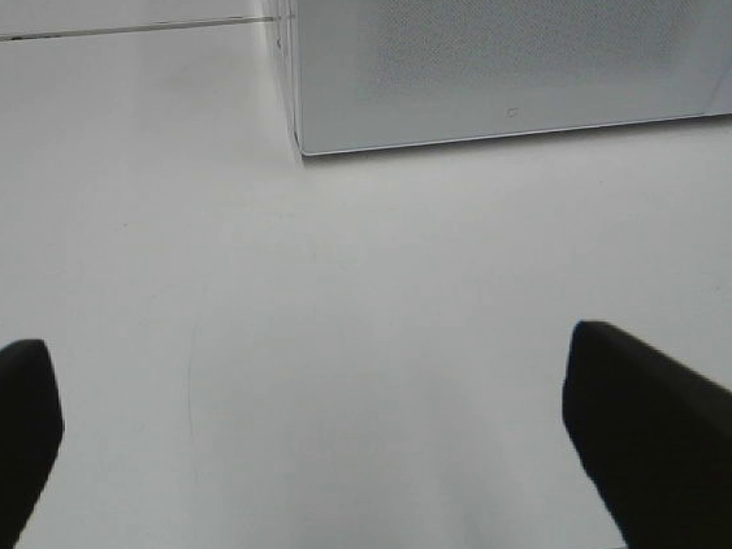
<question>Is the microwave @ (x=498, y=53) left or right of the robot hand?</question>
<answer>Right.</answer>
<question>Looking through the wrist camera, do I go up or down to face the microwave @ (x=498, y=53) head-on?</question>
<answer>Up.</answer>
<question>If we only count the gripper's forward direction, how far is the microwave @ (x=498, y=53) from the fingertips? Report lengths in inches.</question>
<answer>15.6 inches.</answer>
